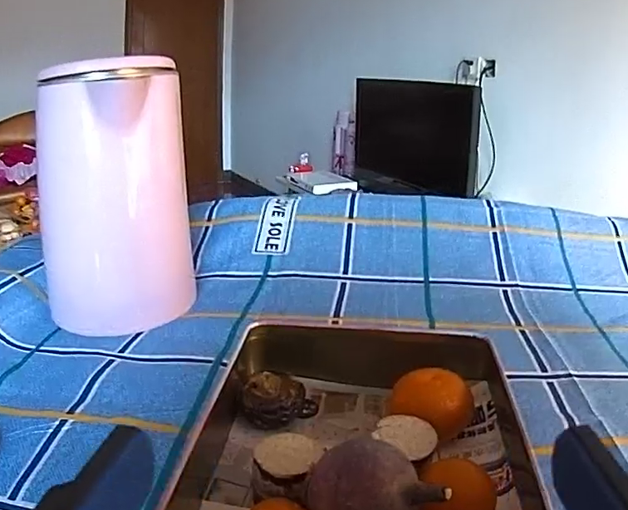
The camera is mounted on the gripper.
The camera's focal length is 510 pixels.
Query: Is point 479,126 set back farther from the camera than point 507,269? Return JSON.
Result: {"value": true}
Query: please estimate depth for point 448,380
Use centimetres. Return JSON.
Result: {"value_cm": 26.4}
Query: Figure out the depth difference between point 378,64 and the closer point 259,458
Use centimetres. Return JSON.
Result: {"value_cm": 219.6}
Query: From this vantage point, how far off is point 366,213? Use centimetres. Return JSON.
Result: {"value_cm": 54.2}
Query: From where this photo was taken, how far away is point 206,40? Use centimetres. Return JSON.
Result: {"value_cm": 421.2}
Query: Estimate the true distance between point 259,458 and point 378,64. Use centimetres. Return JSON.
Result: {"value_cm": 245.7}
